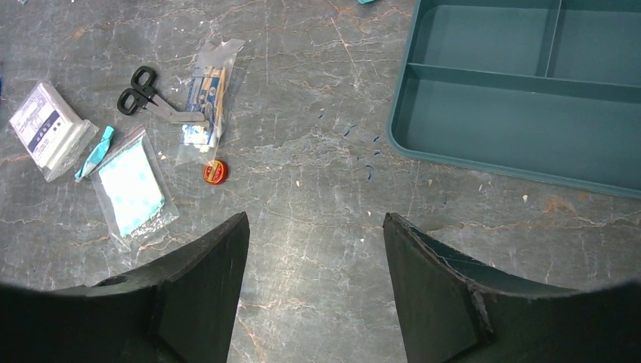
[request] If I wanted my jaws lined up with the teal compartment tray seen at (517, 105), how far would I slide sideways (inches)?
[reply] right 6.5
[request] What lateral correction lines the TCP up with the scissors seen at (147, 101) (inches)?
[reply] left 7.6
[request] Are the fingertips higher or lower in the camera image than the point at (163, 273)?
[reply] higher
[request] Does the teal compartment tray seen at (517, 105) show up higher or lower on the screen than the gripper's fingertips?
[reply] higher
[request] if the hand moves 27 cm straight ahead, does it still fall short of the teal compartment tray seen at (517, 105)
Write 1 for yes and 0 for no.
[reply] 0
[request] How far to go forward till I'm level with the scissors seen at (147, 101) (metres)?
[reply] 0.222
